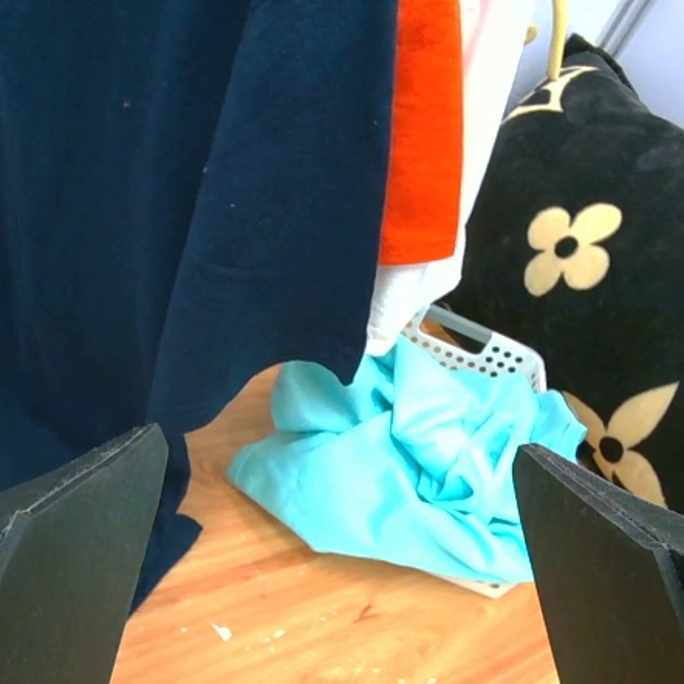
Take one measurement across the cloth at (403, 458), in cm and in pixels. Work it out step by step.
Actual size: about 17.6 cm
Endpoints: (373, 558), (434, 361)
Size in pixels = sqrt((434 - 373)^2 + (558 - 361)^2) = 206 px
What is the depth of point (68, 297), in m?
0.36
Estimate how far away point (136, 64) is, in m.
0.27
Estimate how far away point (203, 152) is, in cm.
26.2
